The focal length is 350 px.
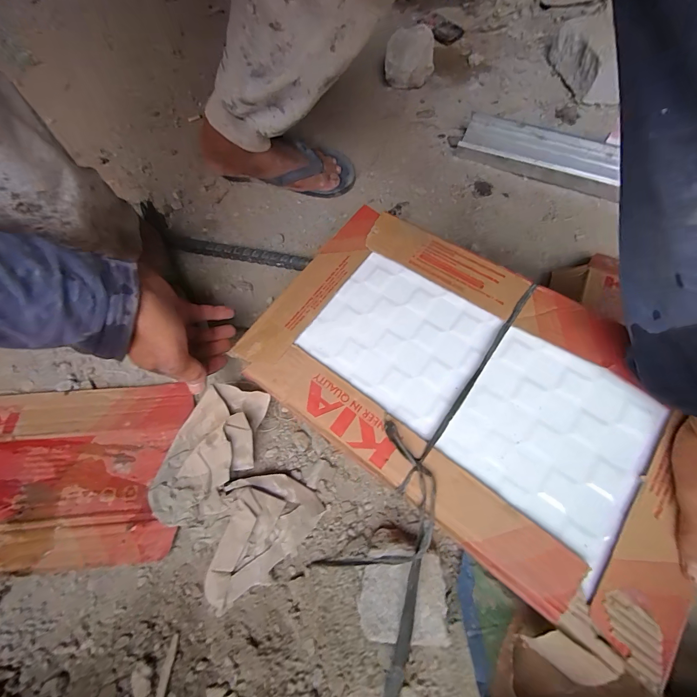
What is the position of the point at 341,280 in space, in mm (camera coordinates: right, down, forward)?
(-8, -79, 411)

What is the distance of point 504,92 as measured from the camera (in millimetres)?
773

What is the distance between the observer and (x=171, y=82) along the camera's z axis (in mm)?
812

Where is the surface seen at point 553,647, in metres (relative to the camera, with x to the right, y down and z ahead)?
(0.162, 0.236, 0.279)

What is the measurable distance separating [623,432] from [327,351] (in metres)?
0.288

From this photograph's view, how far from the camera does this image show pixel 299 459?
1.418 feet

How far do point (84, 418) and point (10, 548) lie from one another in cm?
14.4

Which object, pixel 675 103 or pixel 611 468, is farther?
pixel 611 468

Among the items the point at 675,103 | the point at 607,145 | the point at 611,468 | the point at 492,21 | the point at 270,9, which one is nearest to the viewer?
the point at 675,103

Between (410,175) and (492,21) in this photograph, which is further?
(492,21)

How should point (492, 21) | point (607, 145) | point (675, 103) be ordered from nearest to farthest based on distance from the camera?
1. point (675, 103)
2. point (607, 145)
3. point (492, 21)

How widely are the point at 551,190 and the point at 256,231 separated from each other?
0.516m

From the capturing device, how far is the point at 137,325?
0.301 m

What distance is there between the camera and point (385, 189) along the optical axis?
0.629m

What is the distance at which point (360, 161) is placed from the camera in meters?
0.666

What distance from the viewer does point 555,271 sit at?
521 millimetres

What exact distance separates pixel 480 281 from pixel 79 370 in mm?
532

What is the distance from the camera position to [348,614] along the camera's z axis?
36.7 centimetres

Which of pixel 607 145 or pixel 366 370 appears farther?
pixel 607 145

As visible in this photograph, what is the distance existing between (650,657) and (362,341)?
33.6cm

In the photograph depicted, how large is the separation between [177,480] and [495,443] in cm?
34.0

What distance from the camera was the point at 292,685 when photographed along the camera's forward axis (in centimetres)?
33.9

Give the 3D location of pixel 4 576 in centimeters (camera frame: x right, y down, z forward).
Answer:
(-36.1, 23.9, 37.7)
